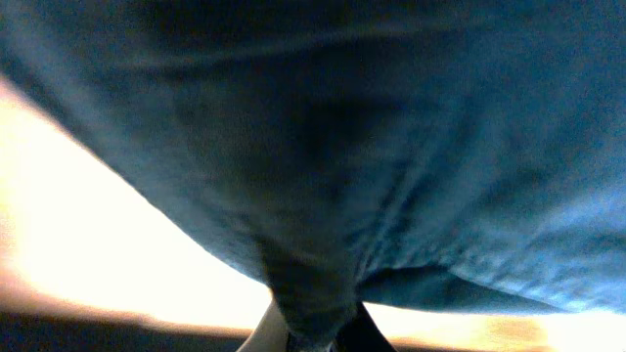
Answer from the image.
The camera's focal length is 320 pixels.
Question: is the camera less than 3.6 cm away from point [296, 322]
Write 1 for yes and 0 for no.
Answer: 0

